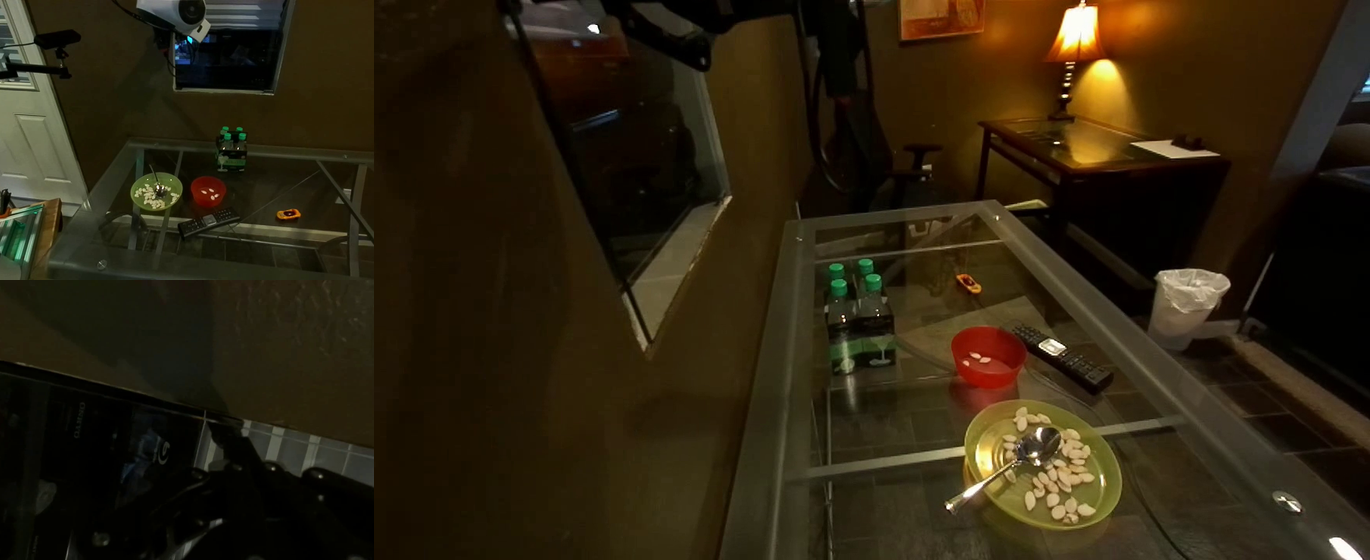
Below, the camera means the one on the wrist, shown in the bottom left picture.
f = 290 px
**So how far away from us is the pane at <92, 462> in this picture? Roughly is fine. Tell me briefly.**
The pane at <92, 462> is at a depth of 10 inches.

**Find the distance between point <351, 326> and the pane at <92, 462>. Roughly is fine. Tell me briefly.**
The 3D distance between point <351, 326> and the pane at <92, 462> comes to 9 inches.

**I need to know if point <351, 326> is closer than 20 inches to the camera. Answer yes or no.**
yes

